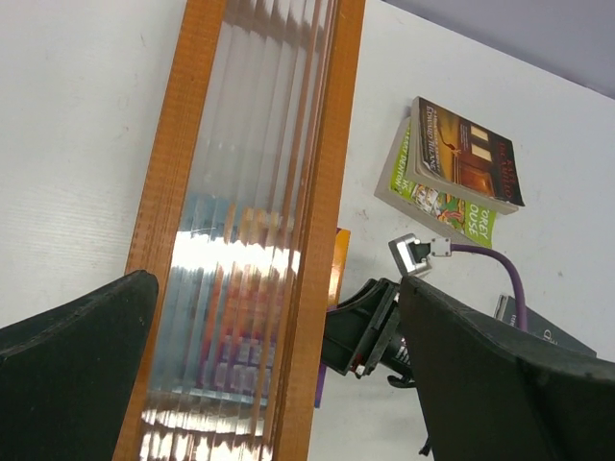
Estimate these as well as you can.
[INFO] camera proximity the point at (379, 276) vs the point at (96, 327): The point at (96, 327).
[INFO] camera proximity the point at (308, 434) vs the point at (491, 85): The point at (308, 434).
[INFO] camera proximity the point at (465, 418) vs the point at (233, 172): The point at (465, 418).
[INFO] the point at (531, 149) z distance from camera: 0.751 m.
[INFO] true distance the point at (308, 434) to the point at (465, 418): 0.140 m.
